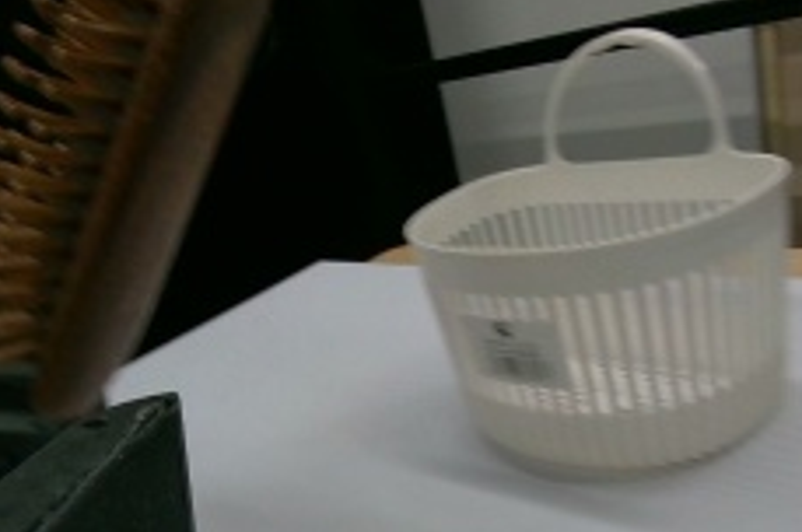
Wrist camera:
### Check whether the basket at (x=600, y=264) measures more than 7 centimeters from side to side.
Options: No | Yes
Yes

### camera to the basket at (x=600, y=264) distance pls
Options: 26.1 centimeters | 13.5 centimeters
26.1 centimeters

